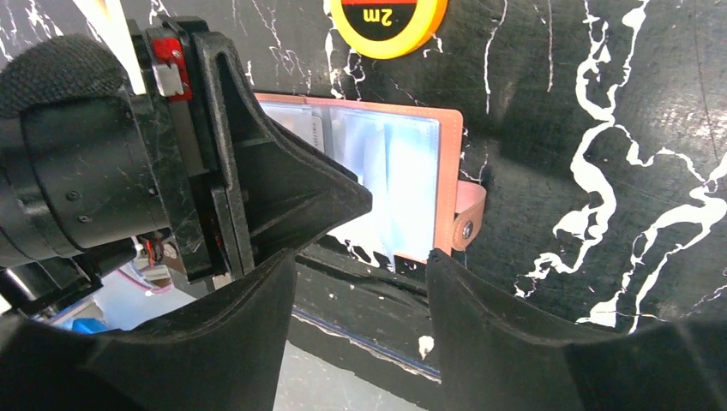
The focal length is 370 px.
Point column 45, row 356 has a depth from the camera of 37 mm.
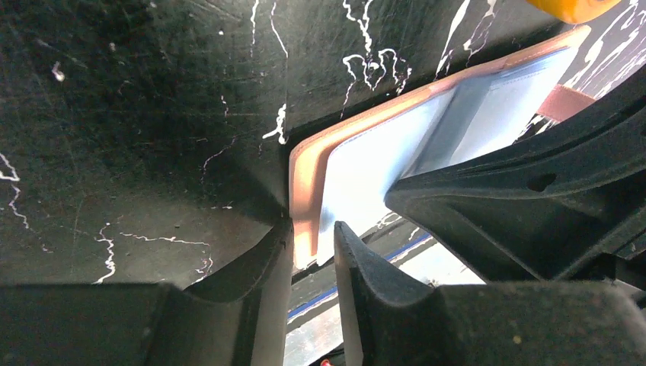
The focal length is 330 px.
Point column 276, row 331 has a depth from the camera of 97 mm.
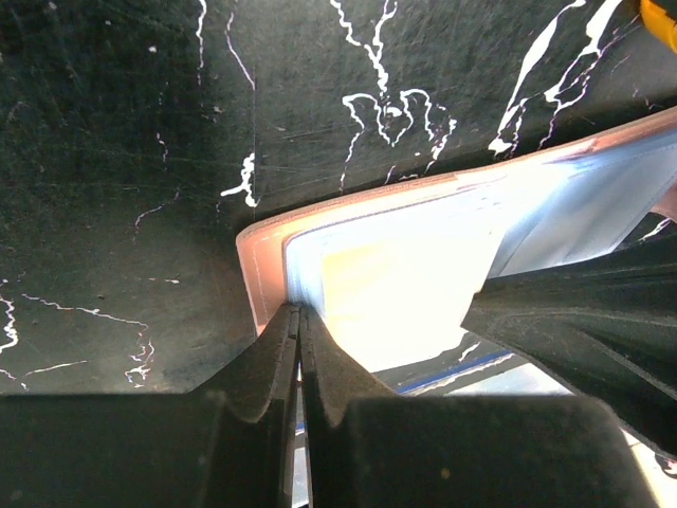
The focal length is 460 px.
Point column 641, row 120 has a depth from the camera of 134 mm.
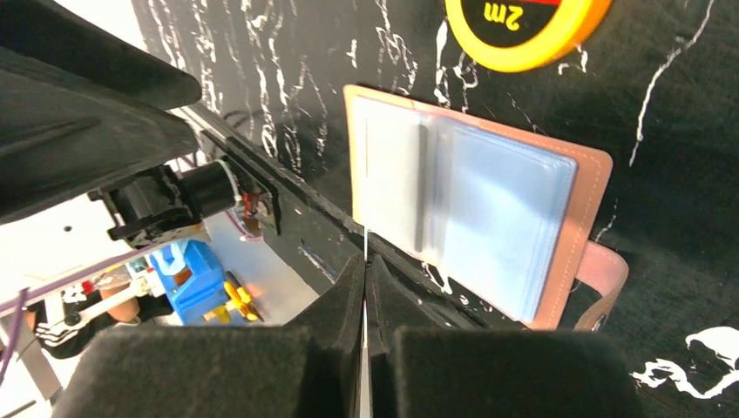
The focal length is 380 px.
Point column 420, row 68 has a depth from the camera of 195 mm.
